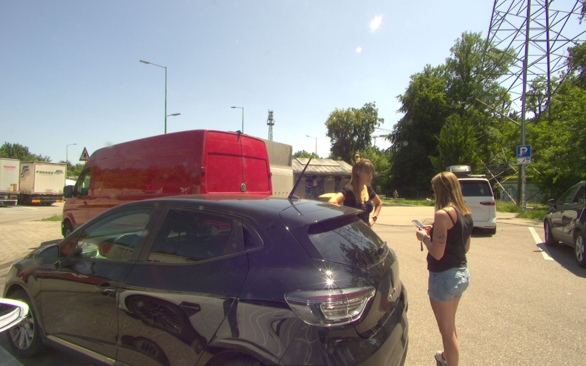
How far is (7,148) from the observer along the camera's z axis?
66397 mm

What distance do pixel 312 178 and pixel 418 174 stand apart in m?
27.7

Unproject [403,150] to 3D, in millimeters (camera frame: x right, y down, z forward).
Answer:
(18934, -6233, 51294)

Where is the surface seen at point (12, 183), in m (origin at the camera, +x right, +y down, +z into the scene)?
(-24.99, -0.46, 26.70)

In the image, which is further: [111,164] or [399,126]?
[399,126]

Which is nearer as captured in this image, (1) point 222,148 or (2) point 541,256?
(1) point 222,148

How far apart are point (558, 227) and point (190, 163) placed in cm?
852

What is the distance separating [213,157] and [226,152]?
0.89 ft

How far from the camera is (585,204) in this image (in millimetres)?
5917

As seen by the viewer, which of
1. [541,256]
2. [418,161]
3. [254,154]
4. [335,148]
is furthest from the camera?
[335,148]

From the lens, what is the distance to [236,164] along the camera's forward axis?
5418 millimetres

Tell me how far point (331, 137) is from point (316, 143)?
663cm

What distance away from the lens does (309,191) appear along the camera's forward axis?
29.5 meters

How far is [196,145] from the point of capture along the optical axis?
5052mm

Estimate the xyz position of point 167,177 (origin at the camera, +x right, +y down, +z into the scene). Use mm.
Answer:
(-2257, -192, 5376)

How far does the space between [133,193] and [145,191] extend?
51 centimetres

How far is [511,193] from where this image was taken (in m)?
37.0

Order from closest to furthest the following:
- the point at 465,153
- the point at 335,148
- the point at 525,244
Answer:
the point at 525,244 → the point at 465,153 → the point at 335,148

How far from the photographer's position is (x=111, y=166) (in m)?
6.77

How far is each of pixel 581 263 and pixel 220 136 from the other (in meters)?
7.31

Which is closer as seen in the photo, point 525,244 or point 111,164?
point 111,164

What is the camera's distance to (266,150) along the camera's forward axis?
6167 mm

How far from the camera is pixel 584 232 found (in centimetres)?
578
